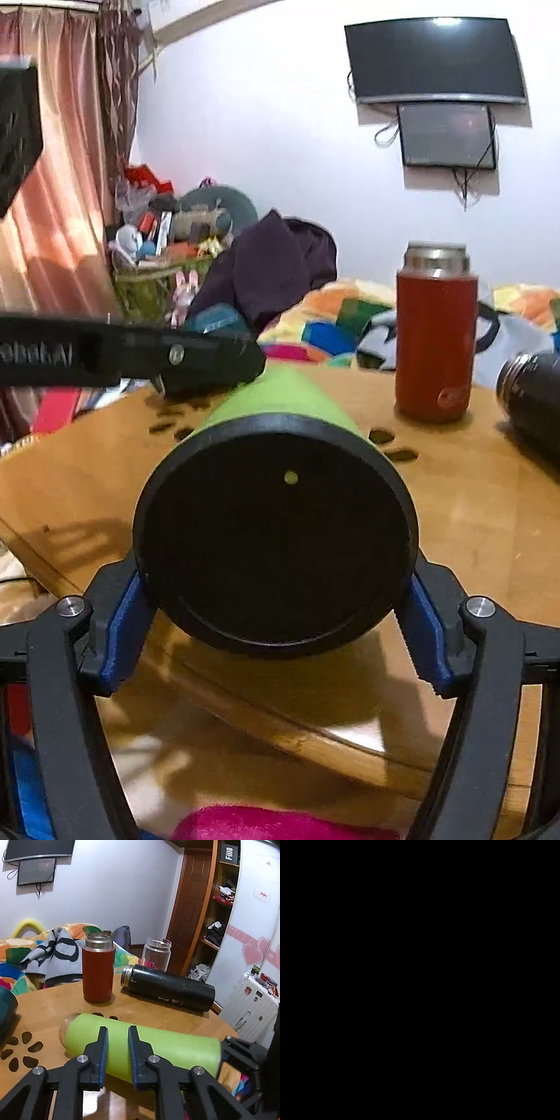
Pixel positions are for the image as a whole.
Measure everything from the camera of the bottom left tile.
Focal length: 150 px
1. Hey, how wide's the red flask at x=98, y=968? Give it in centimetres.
approx. 5.9 centimeters
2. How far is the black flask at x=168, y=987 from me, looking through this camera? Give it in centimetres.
approx. 28.7 centimeters
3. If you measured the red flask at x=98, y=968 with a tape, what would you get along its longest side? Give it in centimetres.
approx. 13.7 centimeters
